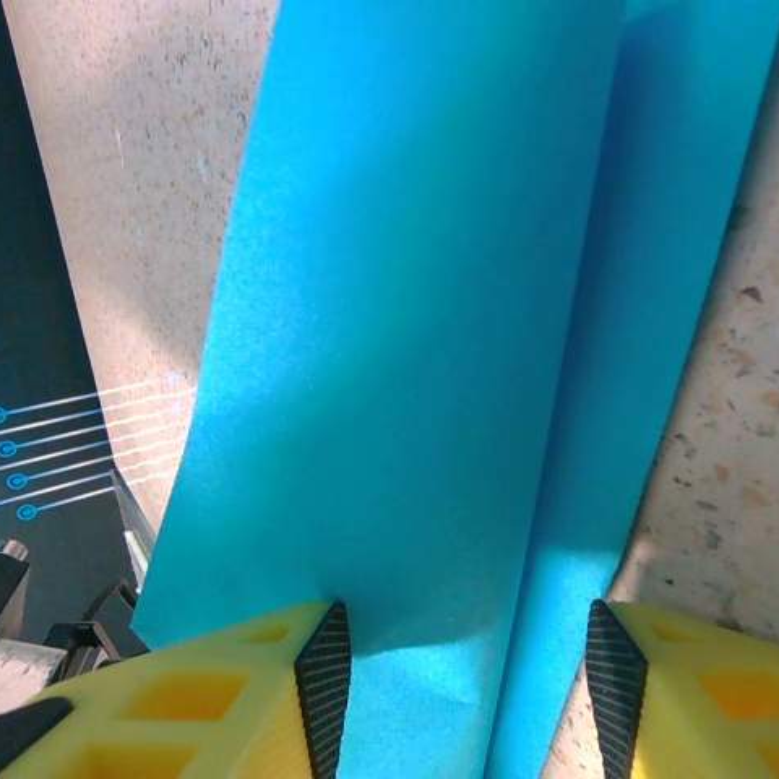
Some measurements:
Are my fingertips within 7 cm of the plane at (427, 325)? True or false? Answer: True
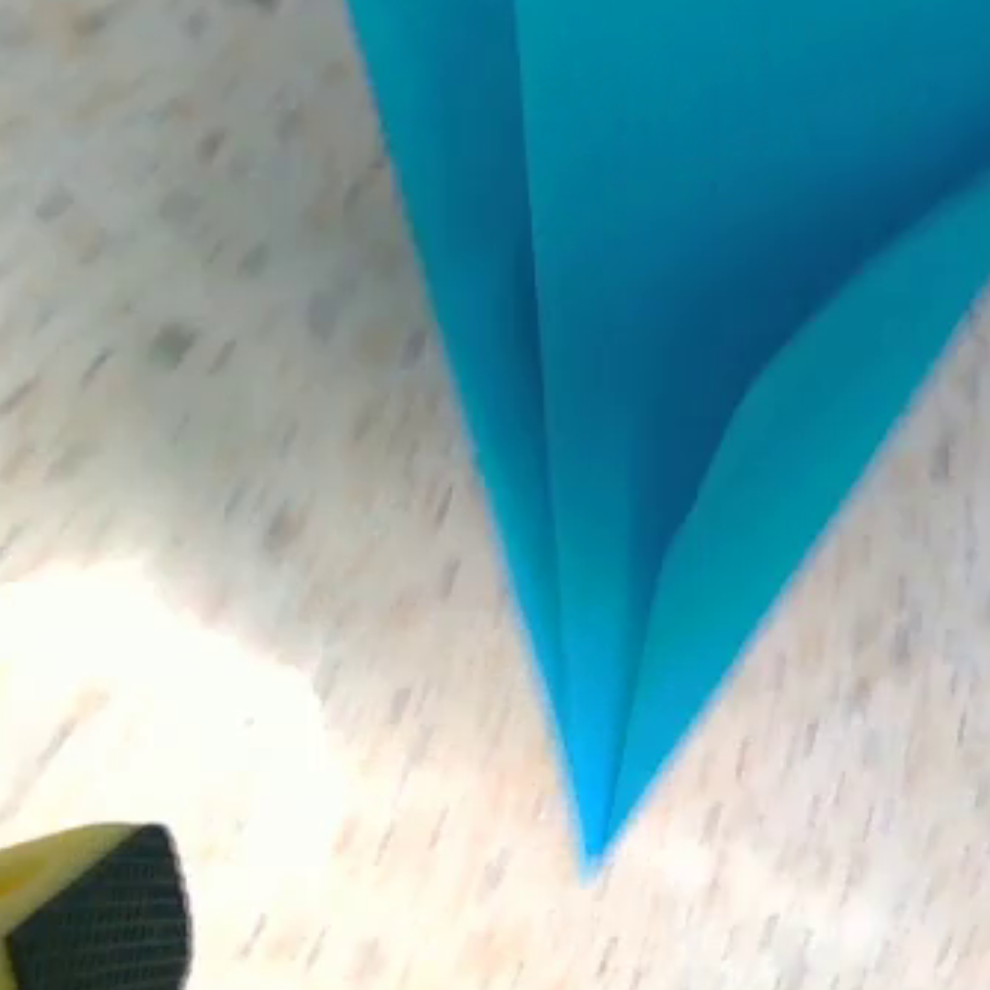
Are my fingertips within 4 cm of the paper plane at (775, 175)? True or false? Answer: False
